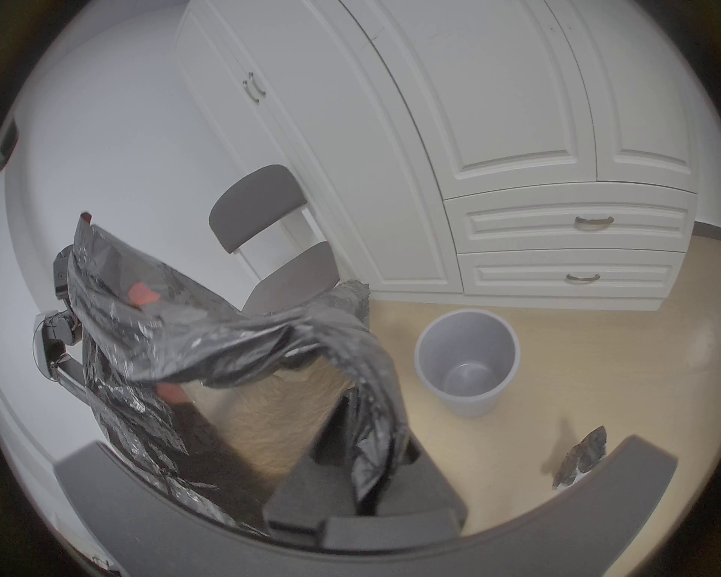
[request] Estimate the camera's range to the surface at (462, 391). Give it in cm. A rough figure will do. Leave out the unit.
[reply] 51
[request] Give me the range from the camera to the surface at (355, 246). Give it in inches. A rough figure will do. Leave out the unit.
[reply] 31
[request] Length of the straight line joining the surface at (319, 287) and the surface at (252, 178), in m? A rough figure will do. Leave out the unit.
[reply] 0.52
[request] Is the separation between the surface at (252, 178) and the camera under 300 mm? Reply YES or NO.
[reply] NO.
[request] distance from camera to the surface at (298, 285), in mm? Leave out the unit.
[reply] 532
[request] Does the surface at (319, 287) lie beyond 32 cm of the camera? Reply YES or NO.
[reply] YES.
